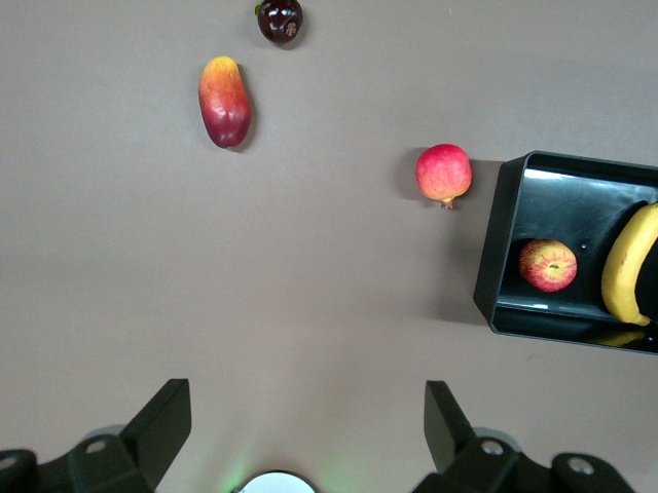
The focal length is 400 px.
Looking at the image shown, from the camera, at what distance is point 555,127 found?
1.887 feet

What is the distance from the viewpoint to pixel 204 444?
2.275ft

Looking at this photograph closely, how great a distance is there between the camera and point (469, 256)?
2.020 feet

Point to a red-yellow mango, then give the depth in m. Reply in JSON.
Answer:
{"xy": [223, 101], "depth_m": 0.530}

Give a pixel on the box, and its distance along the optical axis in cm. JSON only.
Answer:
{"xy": [499, 257], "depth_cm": 53.2}

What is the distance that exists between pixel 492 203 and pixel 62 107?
0.663m

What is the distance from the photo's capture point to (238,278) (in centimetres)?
63.4

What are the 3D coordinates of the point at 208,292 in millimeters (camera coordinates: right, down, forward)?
(-200, 66, 640)

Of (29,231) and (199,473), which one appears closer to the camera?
(29,231)

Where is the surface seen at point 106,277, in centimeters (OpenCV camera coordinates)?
(-36.6, 4.4, 64.1)

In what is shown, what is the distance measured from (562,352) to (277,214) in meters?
0.510

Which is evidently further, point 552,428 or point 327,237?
point 552,428

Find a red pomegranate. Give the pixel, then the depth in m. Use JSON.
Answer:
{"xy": [444, 174], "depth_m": 0.522}

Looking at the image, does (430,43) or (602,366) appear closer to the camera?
(430,43)

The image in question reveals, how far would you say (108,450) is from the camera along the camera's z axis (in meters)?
0.102

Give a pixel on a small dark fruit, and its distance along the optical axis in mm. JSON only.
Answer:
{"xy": [280, 20], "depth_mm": 515}

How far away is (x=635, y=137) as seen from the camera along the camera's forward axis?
0.574 meters

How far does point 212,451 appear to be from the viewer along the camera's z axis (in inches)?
27.39

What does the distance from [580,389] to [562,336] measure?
191mm

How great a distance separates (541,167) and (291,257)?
0.396m

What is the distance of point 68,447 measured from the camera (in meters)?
0.702
